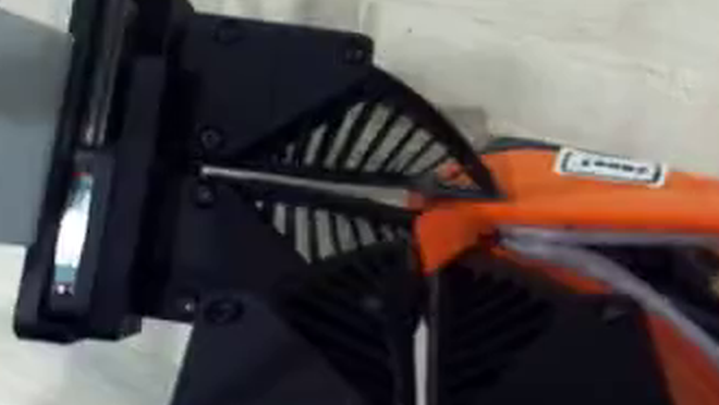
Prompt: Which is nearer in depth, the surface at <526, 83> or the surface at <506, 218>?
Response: the surface at <506, 218>

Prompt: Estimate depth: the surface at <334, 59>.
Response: 0.212 m

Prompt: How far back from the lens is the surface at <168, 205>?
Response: 0.211 m

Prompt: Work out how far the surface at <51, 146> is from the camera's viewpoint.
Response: 0.198 m

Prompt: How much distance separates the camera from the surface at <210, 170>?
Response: 0.212 m

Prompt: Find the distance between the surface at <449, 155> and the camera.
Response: 0.225 m

